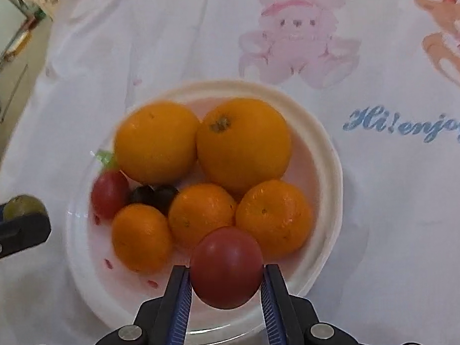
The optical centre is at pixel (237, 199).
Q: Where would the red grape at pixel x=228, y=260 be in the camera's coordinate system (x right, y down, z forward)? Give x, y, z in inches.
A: 0.0, 0.9, 4.4
